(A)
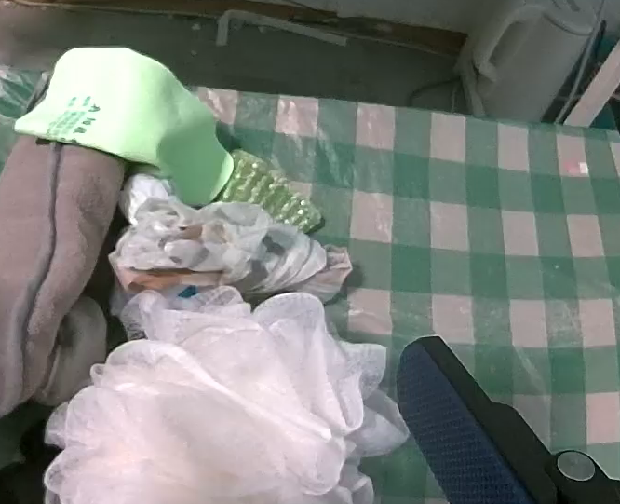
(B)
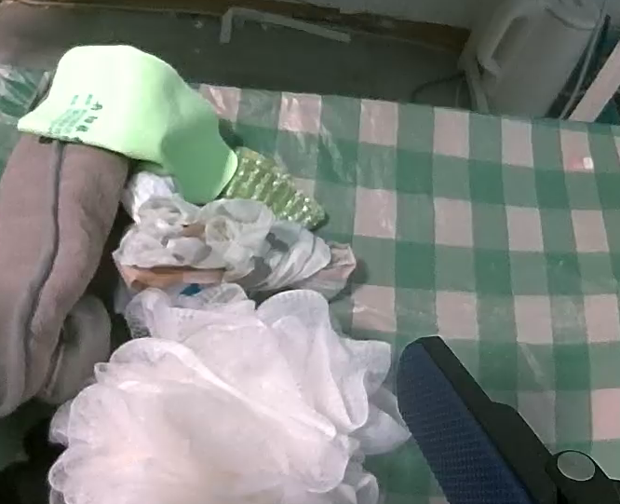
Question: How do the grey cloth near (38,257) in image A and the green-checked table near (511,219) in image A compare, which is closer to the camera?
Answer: The grey cloth

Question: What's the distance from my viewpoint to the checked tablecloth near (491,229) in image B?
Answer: 409 mm

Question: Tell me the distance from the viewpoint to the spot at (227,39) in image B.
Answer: 925 mm

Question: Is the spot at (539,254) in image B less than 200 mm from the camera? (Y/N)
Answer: N

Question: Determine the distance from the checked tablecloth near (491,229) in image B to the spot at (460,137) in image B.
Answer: 74 mm

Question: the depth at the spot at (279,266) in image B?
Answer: 312 mm

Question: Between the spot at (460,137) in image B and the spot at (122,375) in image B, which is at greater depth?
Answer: The spot at (460,137) in image B

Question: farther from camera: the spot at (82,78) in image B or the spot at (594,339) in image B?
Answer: The spot at (594,339) in image B

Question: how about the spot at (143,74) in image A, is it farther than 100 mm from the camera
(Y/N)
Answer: Y

